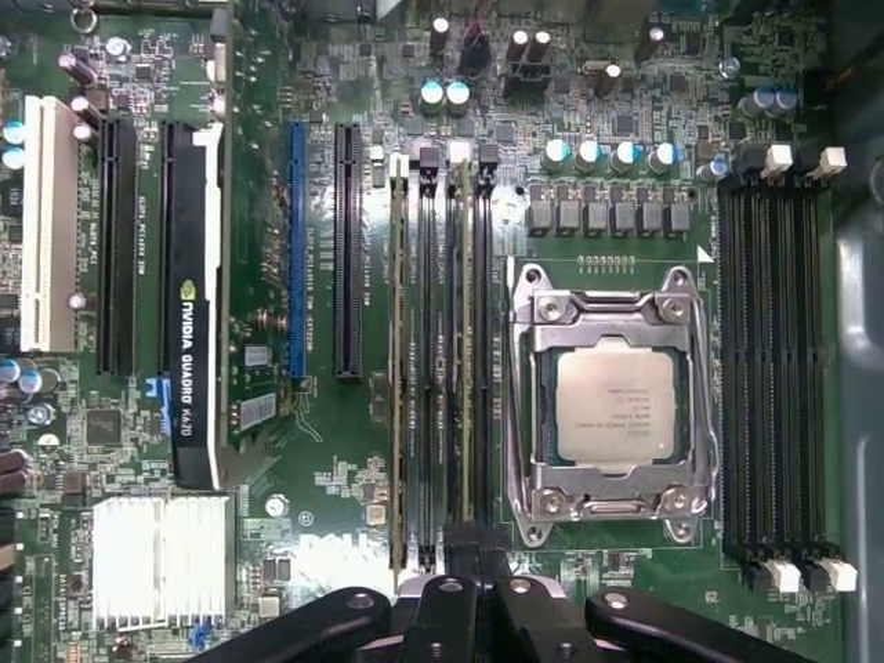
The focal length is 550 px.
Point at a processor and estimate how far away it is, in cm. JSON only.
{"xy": [611, 404], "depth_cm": 19.6}
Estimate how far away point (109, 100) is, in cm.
19.7
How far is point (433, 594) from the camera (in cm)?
10.8
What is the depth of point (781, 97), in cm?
20.2
